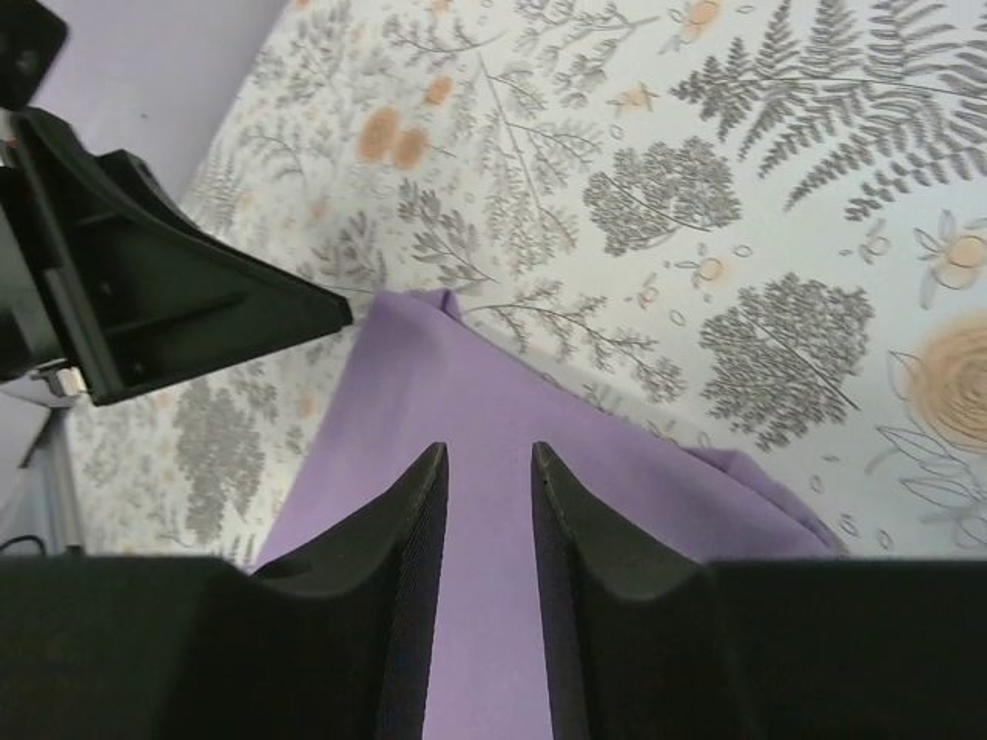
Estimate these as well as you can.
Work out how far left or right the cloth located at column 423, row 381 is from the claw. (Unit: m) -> left: 0.034
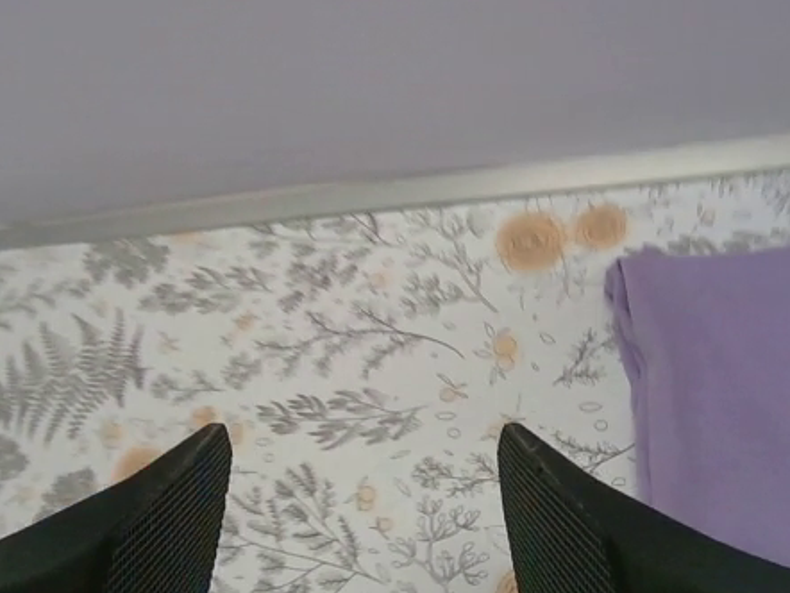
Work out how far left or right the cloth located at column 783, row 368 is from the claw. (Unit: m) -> right: 0.202
